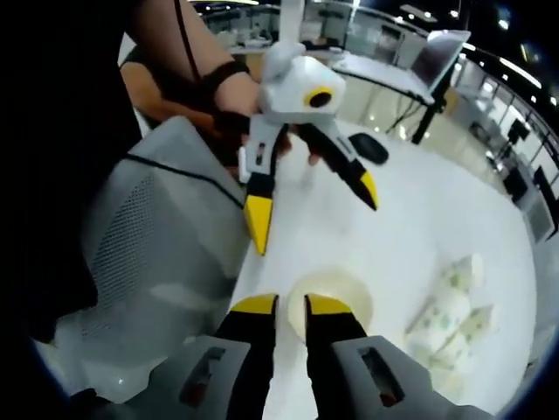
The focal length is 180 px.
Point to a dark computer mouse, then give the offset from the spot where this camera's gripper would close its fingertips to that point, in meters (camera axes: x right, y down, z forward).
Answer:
[369,148], offset (0.158, -0.190, 0.216)

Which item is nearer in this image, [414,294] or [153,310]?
[153,310]

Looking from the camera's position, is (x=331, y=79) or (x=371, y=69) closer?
(x=331, y=79)

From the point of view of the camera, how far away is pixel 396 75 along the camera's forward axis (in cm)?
37.0

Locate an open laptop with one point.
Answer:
[437, 54]

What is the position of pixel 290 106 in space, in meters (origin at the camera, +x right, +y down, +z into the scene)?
(0.002, -0.089, 0.137)

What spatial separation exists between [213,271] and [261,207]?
0.417 feet

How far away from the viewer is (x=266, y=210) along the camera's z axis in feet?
0.522

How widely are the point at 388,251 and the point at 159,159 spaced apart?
1.053 ft

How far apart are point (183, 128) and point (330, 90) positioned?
159mm

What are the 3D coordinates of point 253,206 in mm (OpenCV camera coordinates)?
(-29, -5, 156)

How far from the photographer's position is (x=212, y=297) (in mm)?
213

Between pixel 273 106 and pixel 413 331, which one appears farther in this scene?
pixel 413 331

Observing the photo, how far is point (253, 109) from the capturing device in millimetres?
176

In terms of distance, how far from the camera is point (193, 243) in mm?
200

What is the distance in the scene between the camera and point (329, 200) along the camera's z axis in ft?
0.954

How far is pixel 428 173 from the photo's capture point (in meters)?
0.354

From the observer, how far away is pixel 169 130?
0.157 meters

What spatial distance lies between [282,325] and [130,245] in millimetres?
189
